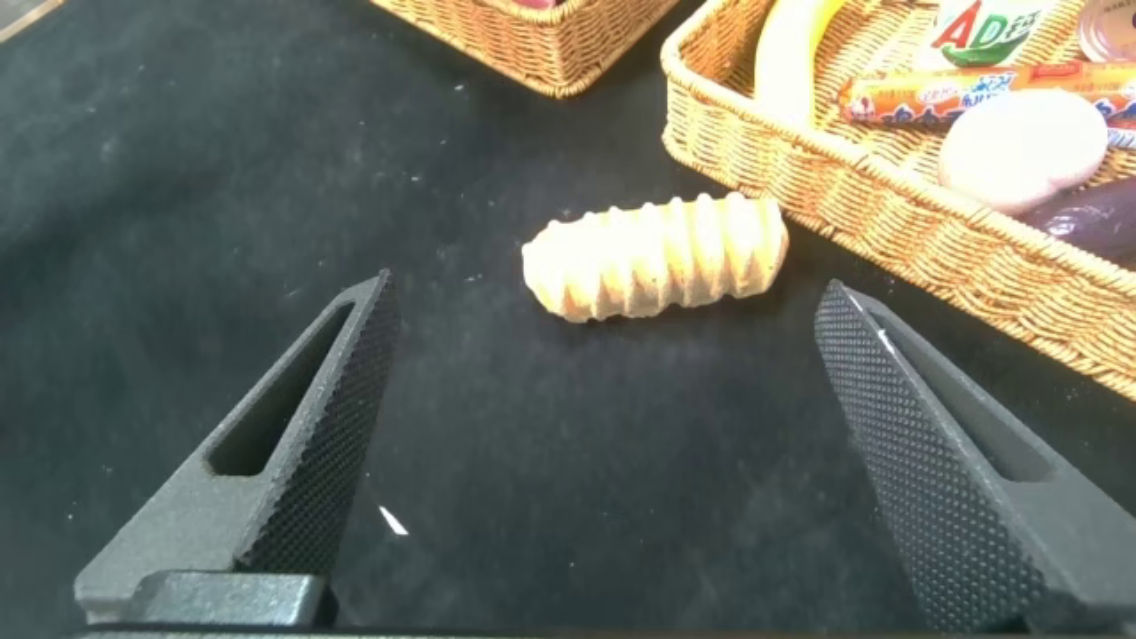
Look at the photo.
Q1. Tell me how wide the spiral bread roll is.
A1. 2.3 inches

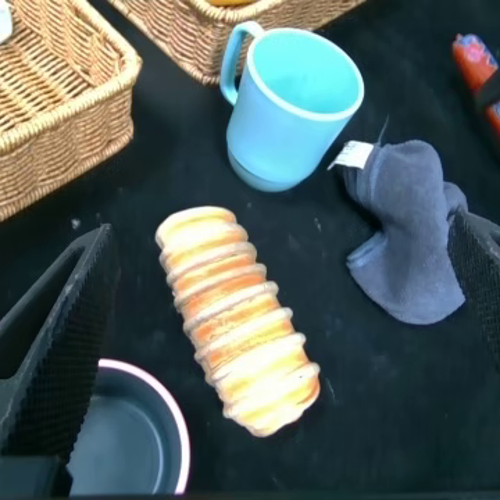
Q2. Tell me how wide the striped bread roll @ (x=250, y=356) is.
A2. 2.2 inches

